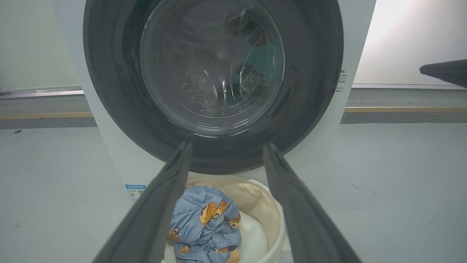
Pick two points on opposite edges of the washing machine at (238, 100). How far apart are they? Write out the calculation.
True size ≈ 58.3 cm
Edge pixels: (87, 100), (346, 100)
Size in pixels = 346 - 87 = 259 px
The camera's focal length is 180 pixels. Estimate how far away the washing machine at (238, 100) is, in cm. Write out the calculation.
Depth = focal length × true size / size in pixels = 180 × 58.3 / 259 = 40.5 cm
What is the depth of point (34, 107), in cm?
113.5
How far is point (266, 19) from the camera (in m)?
0.323
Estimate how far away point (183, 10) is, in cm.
33.2
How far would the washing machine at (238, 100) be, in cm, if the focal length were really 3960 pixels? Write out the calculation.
Depth = focal length × true size / size in pixels = 3960 × 58.3 / 259 = 891.4 cm
